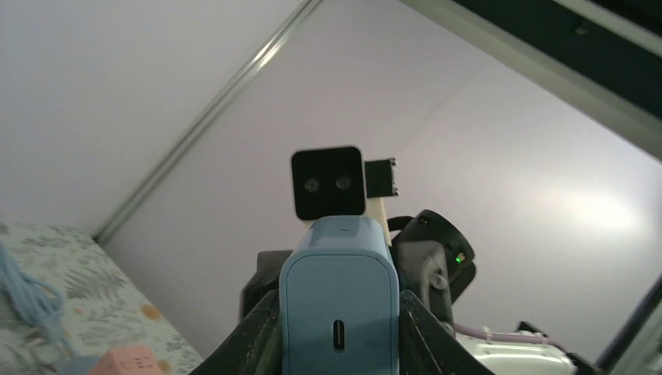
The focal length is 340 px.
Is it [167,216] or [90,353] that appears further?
[167,216]

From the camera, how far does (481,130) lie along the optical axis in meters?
0.771

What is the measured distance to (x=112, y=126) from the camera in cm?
65.7

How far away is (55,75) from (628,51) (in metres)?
2.350

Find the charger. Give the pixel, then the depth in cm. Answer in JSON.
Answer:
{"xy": [338, 290], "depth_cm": 8.0}

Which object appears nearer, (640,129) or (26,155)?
(26,155)

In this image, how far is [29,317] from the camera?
47.3 cm

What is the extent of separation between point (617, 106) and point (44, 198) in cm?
238.9

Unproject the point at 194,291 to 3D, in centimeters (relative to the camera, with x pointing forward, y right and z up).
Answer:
(77.4, -31.7, -24.0)

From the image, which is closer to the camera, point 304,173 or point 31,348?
point 304,173

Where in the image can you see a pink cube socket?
[126,362]

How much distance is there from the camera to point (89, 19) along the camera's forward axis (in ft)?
1.648

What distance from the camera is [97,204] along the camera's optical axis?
76.1 centimetres

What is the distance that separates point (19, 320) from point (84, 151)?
0.311m

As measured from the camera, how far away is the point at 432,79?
807mm

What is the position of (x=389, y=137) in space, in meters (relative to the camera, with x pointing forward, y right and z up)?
(0.794, 0.135, 0.116)

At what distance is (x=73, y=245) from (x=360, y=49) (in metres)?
0.783

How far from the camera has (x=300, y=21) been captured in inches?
34.37

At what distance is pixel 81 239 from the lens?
2.428 ft
